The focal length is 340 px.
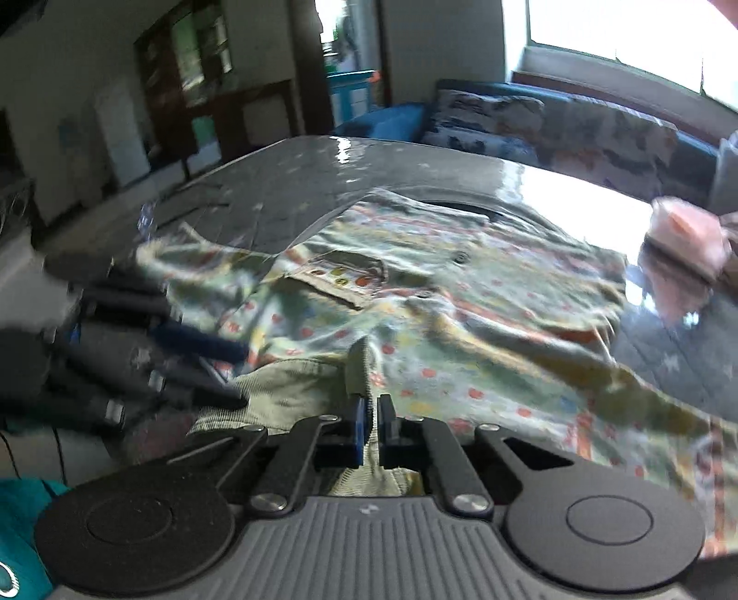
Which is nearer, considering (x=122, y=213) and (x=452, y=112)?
(x=452, y=112)

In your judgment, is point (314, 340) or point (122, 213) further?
point (122, 213)

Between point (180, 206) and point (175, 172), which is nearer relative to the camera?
point (180, 206)

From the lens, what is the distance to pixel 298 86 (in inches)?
88.87

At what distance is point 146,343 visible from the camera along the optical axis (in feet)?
0.501

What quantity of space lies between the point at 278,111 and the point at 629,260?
2.979 metres

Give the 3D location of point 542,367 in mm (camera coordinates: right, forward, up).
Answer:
(122, 219, -33)

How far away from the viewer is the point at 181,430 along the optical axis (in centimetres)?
21.2

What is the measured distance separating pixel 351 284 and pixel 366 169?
321 millimetres

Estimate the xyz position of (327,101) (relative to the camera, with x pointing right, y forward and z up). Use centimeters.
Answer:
(-36.1, 247.5, 185.8)

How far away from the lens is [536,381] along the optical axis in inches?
8.30

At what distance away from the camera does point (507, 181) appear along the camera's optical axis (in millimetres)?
478

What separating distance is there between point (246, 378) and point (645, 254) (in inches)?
17.88

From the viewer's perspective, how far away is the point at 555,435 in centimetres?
17.8

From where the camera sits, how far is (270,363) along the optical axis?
0.752 ft

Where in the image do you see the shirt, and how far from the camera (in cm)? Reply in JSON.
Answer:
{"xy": [415, 300], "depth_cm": 27.9}

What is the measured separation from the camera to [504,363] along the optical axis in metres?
0.226

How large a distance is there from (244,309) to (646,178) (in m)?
1.820
